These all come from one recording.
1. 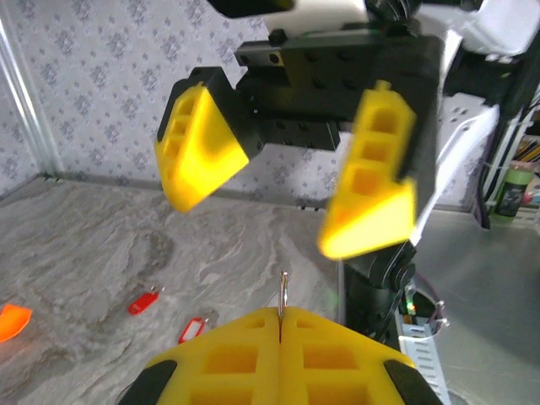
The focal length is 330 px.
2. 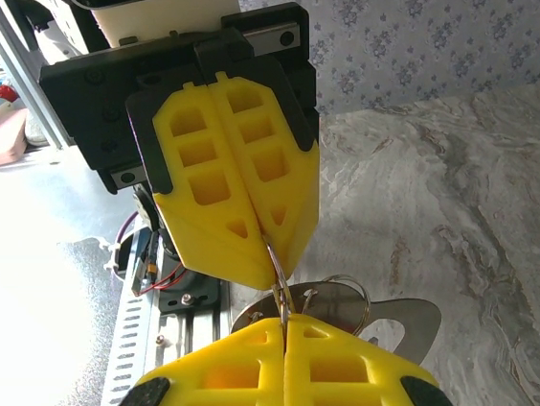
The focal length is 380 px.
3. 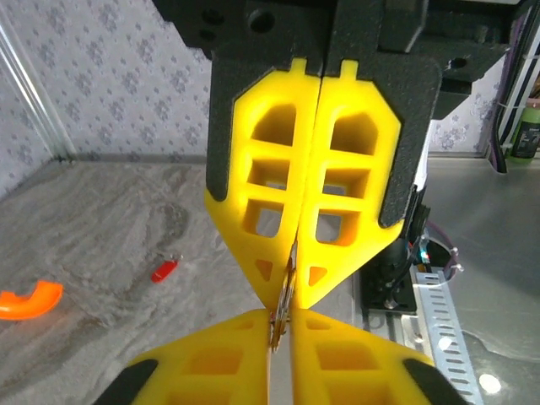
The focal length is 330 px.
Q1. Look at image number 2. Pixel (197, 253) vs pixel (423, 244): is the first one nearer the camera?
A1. Yes.

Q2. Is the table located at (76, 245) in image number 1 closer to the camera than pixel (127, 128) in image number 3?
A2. Yes.

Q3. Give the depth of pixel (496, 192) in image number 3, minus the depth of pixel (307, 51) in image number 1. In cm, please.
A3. 45.1 centimeters.

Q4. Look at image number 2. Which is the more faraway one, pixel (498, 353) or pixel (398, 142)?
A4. Pixel (398, 142).

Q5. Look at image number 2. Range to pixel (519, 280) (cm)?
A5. 40.4 centimeters.

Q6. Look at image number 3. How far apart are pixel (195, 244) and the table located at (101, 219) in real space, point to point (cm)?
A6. 20.6 centimeters.

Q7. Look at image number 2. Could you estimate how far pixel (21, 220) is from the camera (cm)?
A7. 57.0 centimeters.

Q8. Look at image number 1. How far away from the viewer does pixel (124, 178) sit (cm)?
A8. 84.5 centimeters.

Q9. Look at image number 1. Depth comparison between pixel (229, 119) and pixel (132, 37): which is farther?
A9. Pixel (132, 37).

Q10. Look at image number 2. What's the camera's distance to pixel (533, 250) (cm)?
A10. 43.0 centimeters.

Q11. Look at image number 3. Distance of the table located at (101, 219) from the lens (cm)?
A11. 61.6 centimeters.

